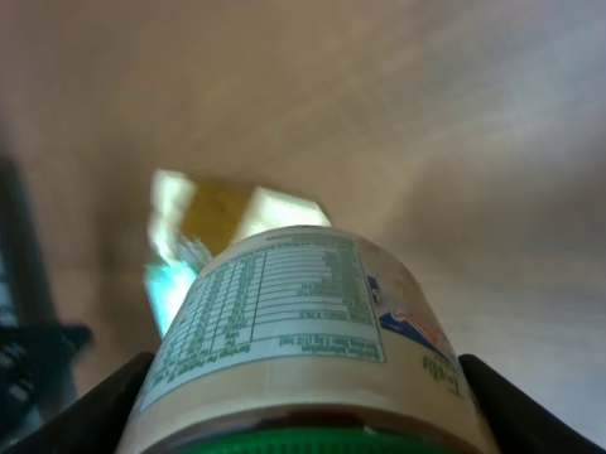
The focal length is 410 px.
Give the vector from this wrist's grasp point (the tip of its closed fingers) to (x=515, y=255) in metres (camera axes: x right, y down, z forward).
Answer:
(0.090, -0.022, 0.081)

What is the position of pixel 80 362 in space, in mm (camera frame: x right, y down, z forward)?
(-254, 155, 475)

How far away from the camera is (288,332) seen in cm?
6.9

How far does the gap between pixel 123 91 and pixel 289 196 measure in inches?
6.77

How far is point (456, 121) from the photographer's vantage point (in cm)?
17.8

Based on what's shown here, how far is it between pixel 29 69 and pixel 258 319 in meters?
0.437

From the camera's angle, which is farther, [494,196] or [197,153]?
[197,153]

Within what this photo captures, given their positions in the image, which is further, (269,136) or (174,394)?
(269,136)

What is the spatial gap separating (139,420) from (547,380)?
18.2cm

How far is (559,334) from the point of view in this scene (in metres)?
0.172

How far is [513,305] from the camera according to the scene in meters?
0.181

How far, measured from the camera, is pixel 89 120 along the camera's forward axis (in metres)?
0.350

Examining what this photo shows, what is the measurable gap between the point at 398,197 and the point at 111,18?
0.833 ft

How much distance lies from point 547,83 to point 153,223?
0.920ft

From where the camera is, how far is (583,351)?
16.8cm

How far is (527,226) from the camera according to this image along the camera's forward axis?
0.559ft

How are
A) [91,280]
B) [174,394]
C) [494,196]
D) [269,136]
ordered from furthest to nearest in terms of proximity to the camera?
[91,280] → [269,136] → [494,196] → [174,394]

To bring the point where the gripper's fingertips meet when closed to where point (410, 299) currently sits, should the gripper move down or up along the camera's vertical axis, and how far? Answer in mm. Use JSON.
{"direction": "up", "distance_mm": 19}

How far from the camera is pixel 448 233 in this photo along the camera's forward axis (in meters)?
0.191

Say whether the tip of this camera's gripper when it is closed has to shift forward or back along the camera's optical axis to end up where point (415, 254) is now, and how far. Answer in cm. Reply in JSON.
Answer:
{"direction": "forward", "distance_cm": 10.8}

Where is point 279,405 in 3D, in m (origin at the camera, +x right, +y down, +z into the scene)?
(-0.003, 0.025, 0.058)

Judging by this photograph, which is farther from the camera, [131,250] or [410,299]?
[131,250]

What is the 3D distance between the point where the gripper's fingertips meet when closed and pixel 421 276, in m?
0.124

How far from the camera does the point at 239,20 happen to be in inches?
9.25

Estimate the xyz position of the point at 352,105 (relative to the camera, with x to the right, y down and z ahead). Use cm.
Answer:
(2.5, -6.1, 20.5)

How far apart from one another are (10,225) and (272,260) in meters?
0.508

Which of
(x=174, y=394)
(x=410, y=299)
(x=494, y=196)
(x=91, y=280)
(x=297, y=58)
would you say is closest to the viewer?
(x=174, y=394)
